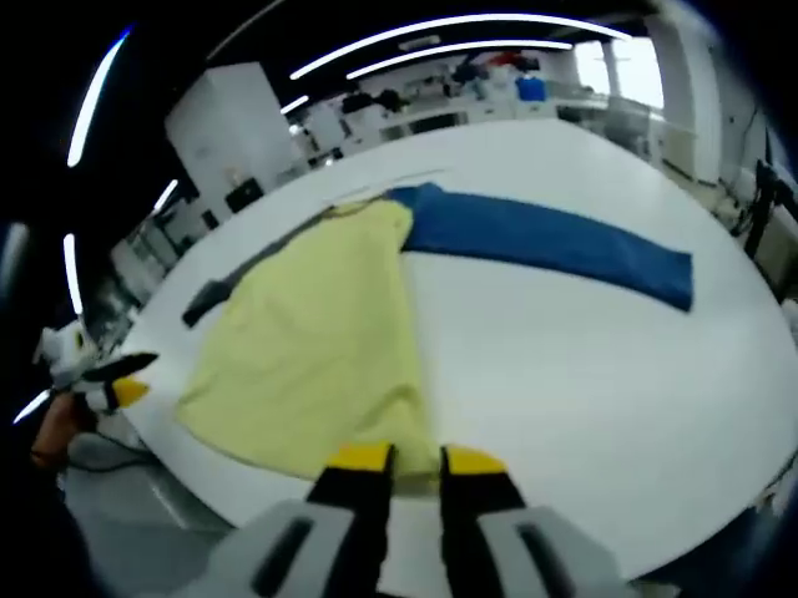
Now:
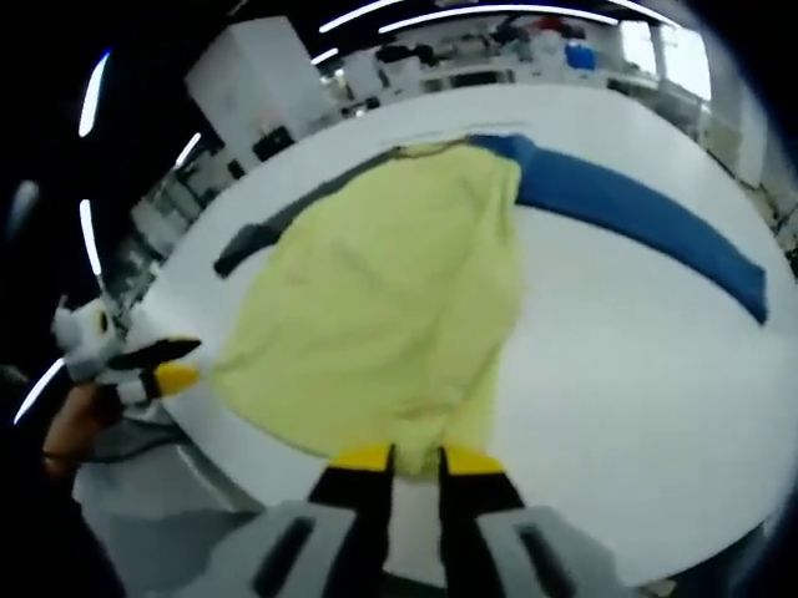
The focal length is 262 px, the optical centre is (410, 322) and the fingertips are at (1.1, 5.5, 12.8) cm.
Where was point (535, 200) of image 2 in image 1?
[422, 244]
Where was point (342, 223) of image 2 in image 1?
[275, 282]
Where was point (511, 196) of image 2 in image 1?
[398, 246]
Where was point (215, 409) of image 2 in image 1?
[182, 436]
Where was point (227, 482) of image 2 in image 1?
[196, 503]
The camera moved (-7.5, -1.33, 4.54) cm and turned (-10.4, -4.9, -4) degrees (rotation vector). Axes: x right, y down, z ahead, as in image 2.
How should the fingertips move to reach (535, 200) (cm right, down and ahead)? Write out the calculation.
Match in image 1: (422, 244)
Lens distortion: too large to triangulate
Estimated depth ≈ 20.2 cm
Right of the camera ≈ 11.6 cm
Down from the camera ≈ -11.3 cm
Offset = (right, down, depth) − fingertips = (11.6, -11.3, 20.2) − (1.1, 5.5, 12.8) = (10.5, -16.8, 7.4) cm
Between the fingers? no
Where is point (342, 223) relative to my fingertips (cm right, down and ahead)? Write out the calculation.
Match in image 1: (275, 282)
Lens distortion: too large to triangulate
Estimated depth ≈ 28.2 cm
Right of the camera ≈ -7.9 cm
Down from the camera ≈ -11.5 cm
Offset = (right, down, depth) − fingertips = (-7.9, -11.5, 28.2) − (1.1, 5.5, 12.8) = (-9.0, -17.0, 15.4) cm
Between the fingers? no
